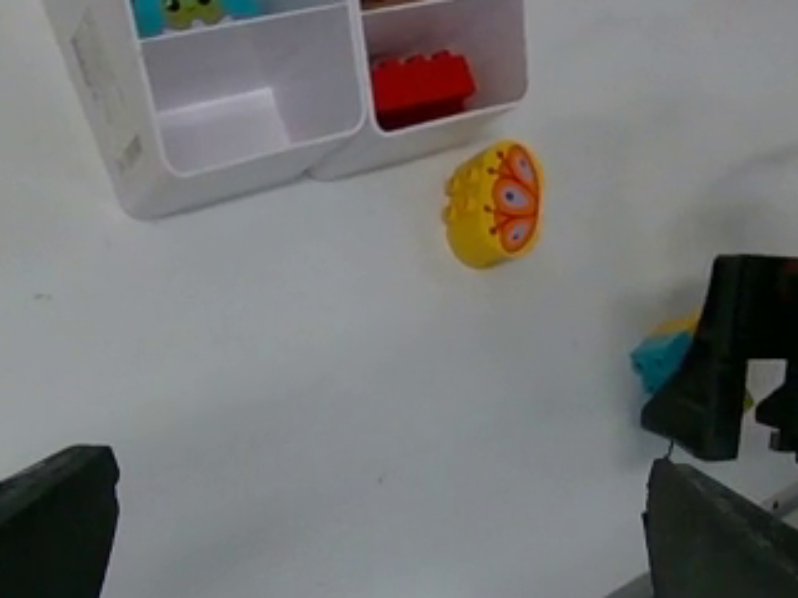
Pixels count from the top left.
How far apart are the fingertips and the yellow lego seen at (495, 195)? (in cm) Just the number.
37.2
